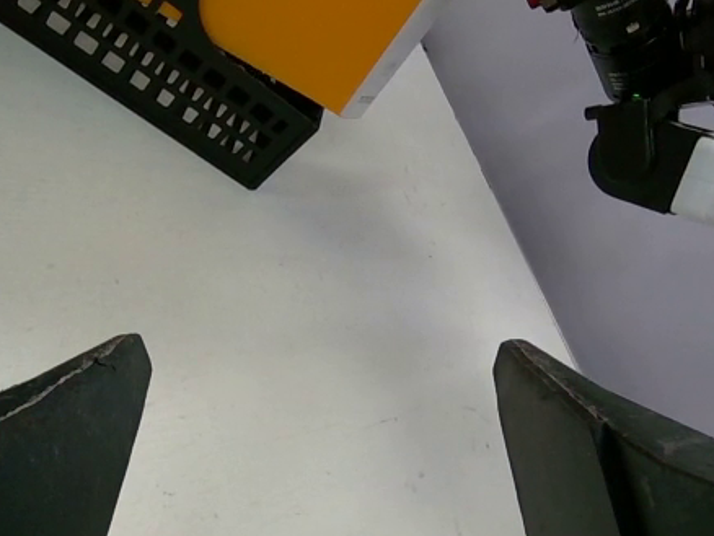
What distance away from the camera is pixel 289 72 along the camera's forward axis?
1.448ft

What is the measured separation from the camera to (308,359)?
1.595 ft

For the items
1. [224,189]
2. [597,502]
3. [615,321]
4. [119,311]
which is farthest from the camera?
[615,321]

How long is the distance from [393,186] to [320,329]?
0.740 ft

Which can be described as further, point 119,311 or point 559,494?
point 119,311

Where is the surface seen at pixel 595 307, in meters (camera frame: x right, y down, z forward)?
(0.303, 0.050, 0.817)

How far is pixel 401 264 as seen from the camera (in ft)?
2.04

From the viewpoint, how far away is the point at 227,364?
1.424 feet

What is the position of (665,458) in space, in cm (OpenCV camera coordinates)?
(3.7, 2.3, 7.7)

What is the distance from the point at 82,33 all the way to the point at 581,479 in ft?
1.48

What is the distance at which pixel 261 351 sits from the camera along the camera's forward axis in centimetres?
45.9

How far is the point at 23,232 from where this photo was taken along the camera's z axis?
379mm

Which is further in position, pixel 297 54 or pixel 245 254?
pixel 245 254

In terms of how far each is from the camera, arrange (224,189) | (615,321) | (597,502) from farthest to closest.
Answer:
(615,321)
(224,189)
(597,502)

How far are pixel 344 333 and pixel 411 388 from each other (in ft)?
0.26

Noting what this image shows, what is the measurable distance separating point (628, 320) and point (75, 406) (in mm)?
783

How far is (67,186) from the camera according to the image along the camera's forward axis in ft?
1.36

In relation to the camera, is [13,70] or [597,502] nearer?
[597,502]

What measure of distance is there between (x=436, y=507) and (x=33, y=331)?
0.33 m

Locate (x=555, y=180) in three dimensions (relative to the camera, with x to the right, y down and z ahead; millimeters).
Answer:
(258, -115, 843)

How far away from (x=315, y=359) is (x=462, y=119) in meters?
0.55

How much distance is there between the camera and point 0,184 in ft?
1.25

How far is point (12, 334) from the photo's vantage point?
34.7cm
